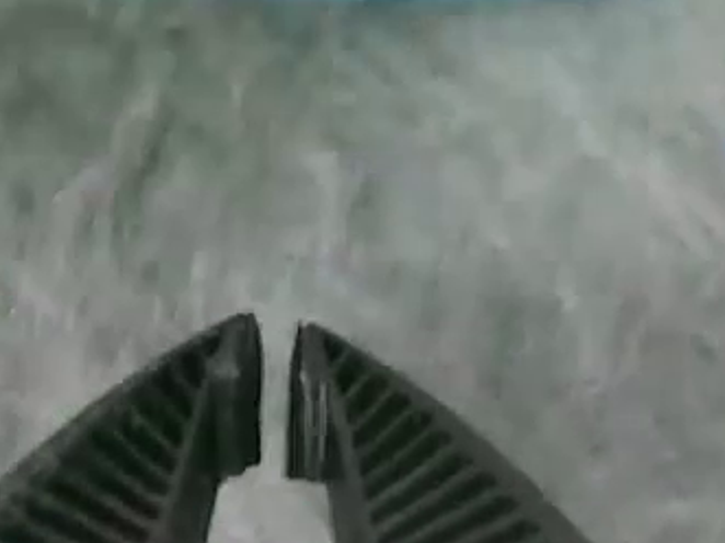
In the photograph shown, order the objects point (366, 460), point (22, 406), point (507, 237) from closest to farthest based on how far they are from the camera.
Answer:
1. point (366, 460)
2. point (22, 406)
3. point (507, 237)

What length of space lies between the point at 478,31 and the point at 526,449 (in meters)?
0.094

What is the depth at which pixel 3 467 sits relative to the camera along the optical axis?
20.1cm

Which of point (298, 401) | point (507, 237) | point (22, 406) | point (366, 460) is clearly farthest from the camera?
point (507, 237)

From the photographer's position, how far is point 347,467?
110 millimetres

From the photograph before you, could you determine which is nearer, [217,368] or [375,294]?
[217,368]

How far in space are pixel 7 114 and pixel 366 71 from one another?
0.076m

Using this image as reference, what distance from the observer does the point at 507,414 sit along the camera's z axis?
223 millimetres

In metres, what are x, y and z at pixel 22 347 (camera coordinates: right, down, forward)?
(-0.068, 0.015, 0.200)

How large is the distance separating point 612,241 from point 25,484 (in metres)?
0.160

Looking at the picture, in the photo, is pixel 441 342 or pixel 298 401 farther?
pixel 441 342

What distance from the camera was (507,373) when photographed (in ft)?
0.731

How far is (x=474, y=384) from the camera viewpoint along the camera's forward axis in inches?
8.72

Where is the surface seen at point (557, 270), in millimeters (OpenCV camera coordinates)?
(44, 0, 225)

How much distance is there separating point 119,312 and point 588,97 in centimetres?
11.5

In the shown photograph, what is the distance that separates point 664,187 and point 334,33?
0.279 feet

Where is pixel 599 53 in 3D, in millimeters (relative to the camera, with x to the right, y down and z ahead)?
(55, -50, 226)

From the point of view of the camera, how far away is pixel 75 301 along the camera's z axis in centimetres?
20.2

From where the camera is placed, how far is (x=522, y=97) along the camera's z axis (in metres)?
0.222

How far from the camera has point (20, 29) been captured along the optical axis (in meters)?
0.198

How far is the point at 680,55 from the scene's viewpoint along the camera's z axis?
230mm

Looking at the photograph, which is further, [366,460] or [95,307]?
[95,307]

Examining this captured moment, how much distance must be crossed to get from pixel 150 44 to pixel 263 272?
0.176 ft
